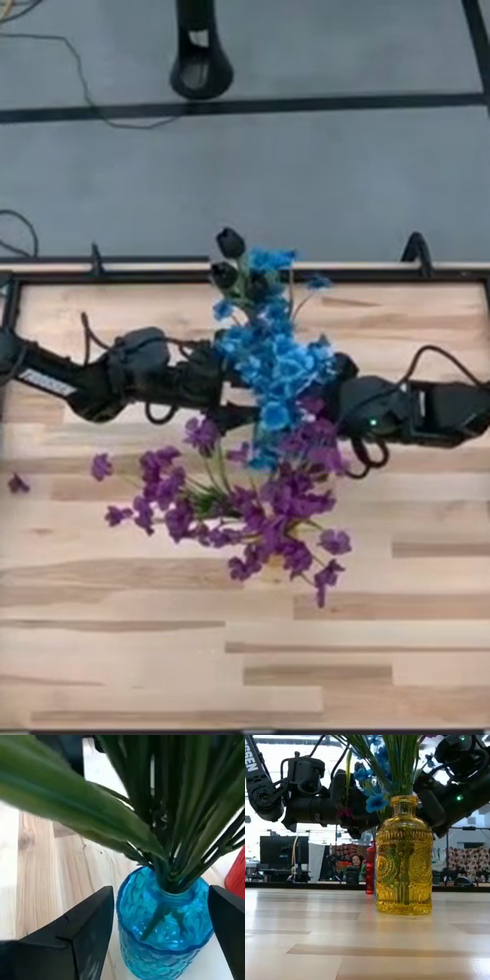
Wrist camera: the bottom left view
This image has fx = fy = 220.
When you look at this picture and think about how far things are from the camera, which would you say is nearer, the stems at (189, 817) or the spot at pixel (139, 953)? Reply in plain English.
In this photo, of the stems at (189, 817) and the spot at pixel (139, 953), the one closer to the camera is the stems at (189, 817).
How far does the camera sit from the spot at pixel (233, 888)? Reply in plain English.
From the look of it, the spot at pixel (233, 888) is 21.8 cm from the camera.
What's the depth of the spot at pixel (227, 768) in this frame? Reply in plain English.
The range from the camera to the spot at pixel (227, 768) is 6.0 cm.
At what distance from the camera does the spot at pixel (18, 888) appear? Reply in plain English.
The distance between the lens and the spot at pixel (18, 888) is 24.1 cm.
